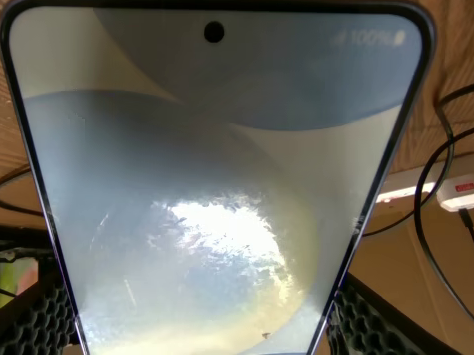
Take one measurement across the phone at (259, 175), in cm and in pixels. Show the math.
Real size ≈ 7.6 cm
Opposite edges: (34, 175), (384, 175)
Size in the image = 384 - 34 = 350 px
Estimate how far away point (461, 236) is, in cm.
73.5
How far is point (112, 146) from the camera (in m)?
0.068
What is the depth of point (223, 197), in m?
0.074
